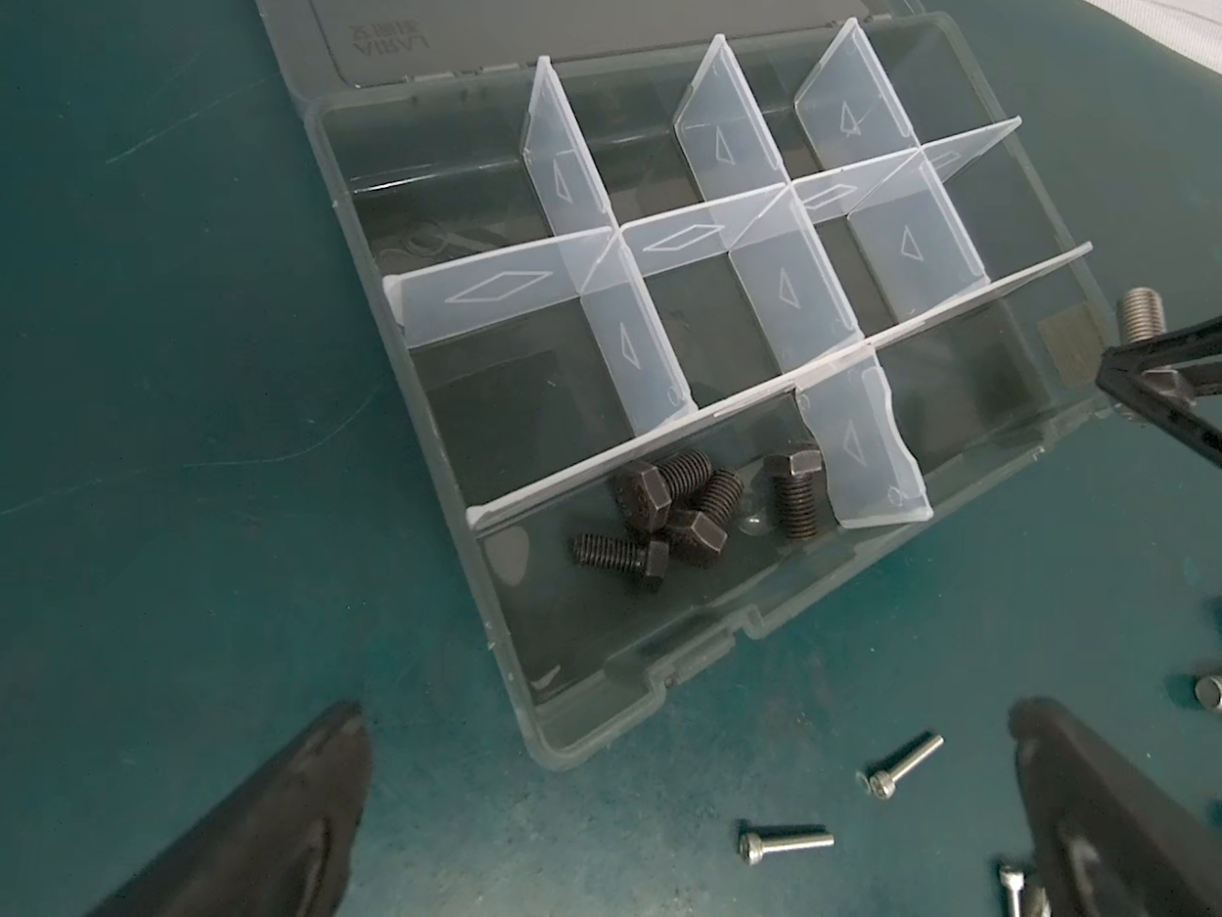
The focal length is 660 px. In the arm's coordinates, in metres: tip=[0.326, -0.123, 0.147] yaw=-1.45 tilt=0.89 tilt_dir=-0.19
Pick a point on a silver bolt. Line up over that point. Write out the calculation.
Silver bolt: at (755, 843)
Where the gripper would land: (535, 694)
Error right in the picture ≈ 0.076 m
Error up in the picture ≈ -0.045 m
Picture right, in the arm's axes = (cos(yaw), sin(yaw)) = (cos(-1.45), sin(-1.45)) = (0.121, -0.993)
Picture up, in the arm's axes = (-sin(yaw), cos(yaw)) = (0.993, 0.121)
Move = error right × picture right + error up × picture up = 0.076 × (0.121, -0.993) + (-0.045) × (0.993, 0.121) = (-0.035, -0.081) m
Target = tip + move = (0.326, -0.123) + (-0.035, -0.081) = (0.291, -0.204) m
Distance to move = √((-0.035)² + (-0.081)²) = 0.088 m
Lined up before the move (within 0.02 m)? 0.088 ≥ 0.02, so no
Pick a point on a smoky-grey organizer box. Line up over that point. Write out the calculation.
Smoky-grey organizer box: at (748, 292)
Where the gripper would land: (535, 694)
Error right in the picture ≈ 0.079 m
Error up in the picture ≈ 0.148 m
Picture right, in the arm's axes = (cos(yaw), sin(yaw)) = (cos(-1.45), sin(-1.45)) = (0.121, -0.993)
Picture up, in the arm's axes = (-sin(yaw), cos(yaw)) = (0.993, 0.121)
Move = error right × picture right + error up × picture up = 0.079 × (0.121, -0.993) + 0.148 × (0.993, 0.121) = (0.157, -0.061) m
Target = tip + move = (0.326, -0.123) + (0.157, -0.061) = (0.483, -0.184) m
Distance to move = √(0.157² + (-0.061)²) = 0.168 m
Lined up before the move (within 0.02 m)? 0.168 ≥ 0.02, so no
